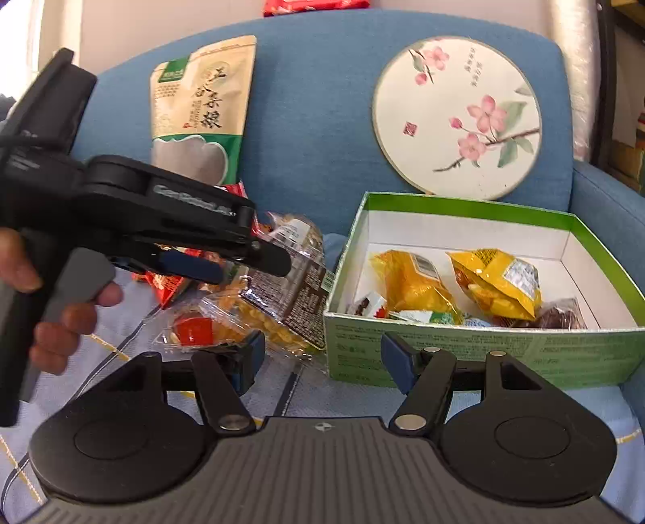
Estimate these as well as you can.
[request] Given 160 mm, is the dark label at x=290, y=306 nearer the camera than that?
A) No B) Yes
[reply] A
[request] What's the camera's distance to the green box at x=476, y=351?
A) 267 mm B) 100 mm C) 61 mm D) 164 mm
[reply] D
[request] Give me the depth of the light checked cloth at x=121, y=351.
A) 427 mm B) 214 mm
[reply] B
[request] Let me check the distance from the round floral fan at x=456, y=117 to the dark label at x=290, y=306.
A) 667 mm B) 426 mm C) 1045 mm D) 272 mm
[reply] D
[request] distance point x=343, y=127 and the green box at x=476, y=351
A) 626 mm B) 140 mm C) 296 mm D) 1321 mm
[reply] C
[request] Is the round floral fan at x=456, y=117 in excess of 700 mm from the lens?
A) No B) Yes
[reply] A
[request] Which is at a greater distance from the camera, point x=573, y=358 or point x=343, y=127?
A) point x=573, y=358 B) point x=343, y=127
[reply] B
